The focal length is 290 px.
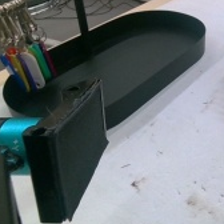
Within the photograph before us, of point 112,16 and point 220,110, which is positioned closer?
point 220,110

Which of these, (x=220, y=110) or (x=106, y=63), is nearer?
(x=220, y=110)

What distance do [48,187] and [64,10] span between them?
2557mm

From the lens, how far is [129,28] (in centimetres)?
48.2

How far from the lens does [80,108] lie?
0.292 ft

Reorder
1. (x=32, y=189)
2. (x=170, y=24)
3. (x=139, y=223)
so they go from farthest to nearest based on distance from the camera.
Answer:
(x=170, y=24) > (x=32, y=189) > (x=139, y=223)

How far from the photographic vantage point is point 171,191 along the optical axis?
24.1 centimetres

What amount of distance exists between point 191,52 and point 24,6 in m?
0.20

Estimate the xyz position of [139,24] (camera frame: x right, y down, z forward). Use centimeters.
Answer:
(4.6, -14.8, 48.6)

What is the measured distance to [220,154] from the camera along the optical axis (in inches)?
10.22

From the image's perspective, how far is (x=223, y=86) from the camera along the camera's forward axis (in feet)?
1.11

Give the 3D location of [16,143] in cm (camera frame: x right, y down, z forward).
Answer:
(-2.5, 0.8, 8.7)

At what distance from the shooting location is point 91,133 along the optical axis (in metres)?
0.10

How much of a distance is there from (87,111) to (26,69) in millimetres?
275

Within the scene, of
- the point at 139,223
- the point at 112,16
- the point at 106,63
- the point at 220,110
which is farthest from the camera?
the point at 112,16

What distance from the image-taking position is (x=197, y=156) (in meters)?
0.26

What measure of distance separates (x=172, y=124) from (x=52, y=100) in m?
0.15

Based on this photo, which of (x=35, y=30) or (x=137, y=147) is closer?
(x=137, y=147)

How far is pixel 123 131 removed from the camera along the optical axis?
12.10 inches

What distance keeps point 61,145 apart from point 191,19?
41.7 centimetres

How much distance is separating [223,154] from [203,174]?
0.100 feet

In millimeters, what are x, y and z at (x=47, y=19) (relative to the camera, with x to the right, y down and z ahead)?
(-480, -713, 2339)

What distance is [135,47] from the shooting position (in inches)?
17.62
